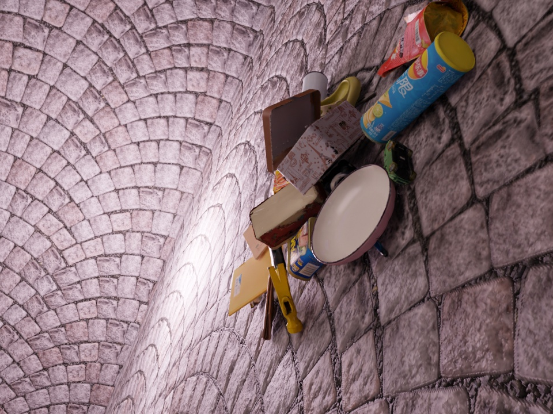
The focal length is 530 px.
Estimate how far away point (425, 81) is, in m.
0.82
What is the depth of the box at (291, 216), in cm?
109.8
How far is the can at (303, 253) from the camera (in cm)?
104.8
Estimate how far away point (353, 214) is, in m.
0.88
